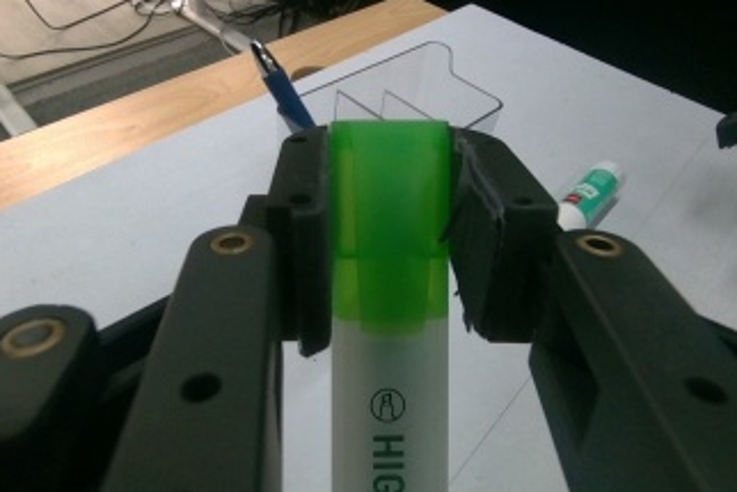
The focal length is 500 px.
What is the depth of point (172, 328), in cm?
6.1
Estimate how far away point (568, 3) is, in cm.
114.8
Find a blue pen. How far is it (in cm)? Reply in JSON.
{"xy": [291, 108], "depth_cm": 23.9}
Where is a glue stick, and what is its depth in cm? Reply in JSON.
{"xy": [582, 209], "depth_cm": 32.7}
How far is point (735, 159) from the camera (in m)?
0.433
